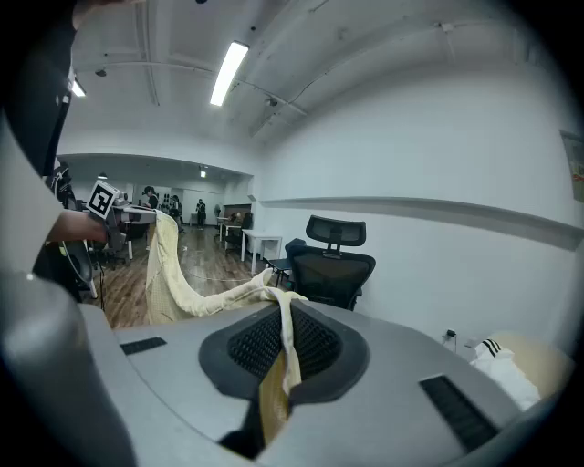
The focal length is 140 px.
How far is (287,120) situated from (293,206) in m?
1.766

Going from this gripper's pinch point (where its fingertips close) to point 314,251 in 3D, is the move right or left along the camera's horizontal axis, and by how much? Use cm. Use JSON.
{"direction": "right", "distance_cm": 14.1}

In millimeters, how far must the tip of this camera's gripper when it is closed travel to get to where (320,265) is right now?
740

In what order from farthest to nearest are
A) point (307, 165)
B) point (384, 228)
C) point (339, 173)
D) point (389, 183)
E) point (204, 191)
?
point (204, 191), point (307, 165), point (339, 173), point (384, 228), point (389, 183)

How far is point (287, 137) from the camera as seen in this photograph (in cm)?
251.0

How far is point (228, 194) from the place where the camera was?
5.026 metres

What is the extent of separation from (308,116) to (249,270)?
10.408 feet

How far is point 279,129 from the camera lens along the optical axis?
2649 millimetres

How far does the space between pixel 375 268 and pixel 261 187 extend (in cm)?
310.8

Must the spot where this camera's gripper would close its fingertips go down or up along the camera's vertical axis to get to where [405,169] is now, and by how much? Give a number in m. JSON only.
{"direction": "up", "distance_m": 0.629}

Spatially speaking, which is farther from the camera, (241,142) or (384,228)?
(241,142)

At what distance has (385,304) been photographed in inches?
47.34

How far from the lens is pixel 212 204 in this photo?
16.376 feet

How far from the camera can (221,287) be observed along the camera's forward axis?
1.935 m

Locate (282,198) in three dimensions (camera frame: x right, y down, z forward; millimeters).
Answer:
(-170, -662, 2589)

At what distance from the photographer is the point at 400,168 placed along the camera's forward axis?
1006 mm

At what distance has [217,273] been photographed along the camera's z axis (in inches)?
93.59

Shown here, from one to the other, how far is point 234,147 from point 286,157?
1572 millimetres

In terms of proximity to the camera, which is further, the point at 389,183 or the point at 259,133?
the point at 259,133

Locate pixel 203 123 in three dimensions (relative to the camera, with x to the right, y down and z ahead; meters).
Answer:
(-2.086, -2.616, 2.446)

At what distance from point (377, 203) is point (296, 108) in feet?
6.774

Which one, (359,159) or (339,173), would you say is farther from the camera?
(339,173)

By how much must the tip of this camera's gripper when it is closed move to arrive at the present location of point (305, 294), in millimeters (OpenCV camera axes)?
(111, 407, 873)

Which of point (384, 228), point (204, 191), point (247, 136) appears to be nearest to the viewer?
point (384, 228)

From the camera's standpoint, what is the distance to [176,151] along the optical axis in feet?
7.580

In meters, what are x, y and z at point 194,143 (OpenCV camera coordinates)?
(-2.239, -2.075, 2.481)

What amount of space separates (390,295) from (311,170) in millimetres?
1926
